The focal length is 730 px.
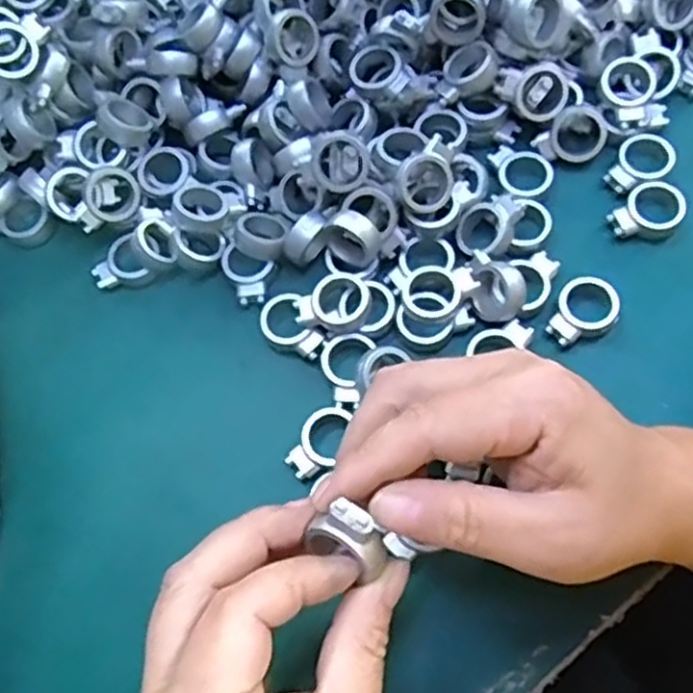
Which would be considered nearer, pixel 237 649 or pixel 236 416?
pixel 237 649

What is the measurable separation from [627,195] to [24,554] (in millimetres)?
316

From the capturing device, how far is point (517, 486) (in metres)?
0.229

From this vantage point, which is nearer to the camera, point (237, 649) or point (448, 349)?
point (237, 649)

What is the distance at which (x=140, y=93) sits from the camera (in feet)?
1.233

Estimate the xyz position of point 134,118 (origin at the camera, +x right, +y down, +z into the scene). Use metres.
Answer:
(-0.105, -0.113, 0.363)

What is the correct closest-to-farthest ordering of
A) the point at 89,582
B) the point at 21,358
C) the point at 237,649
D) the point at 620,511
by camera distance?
the point at 237,649, the point at 620,511, the point at 89,582, the point at 21,358

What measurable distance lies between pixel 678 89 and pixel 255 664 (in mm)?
334

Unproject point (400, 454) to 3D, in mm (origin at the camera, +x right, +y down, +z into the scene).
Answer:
(16, 33, 222)

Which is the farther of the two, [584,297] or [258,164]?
[258,164]

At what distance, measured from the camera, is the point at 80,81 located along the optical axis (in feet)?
1.225

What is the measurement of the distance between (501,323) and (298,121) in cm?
13.8

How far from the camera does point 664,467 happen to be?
0.237 m

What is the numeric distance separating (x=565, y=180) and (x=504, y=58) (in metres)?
0.066

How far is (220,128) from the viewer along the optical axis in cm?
36.9

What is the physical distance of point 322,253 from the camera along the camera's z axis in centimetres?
34.4

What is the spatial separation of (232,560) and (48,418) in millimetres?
150

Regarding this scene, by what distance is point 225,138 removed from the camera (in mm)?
374

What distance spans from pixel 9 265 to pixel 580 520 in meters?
0.295

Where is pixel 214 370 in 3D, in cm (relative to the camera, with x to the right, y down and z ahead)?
(-6.1, 1.1, 33.6)

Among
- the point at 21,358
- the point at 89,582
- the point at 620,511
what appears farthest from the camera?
the point at 21,358

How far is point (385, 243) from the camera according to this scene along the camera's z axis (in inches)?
13.24

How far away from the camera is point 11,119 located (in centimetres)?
34.8
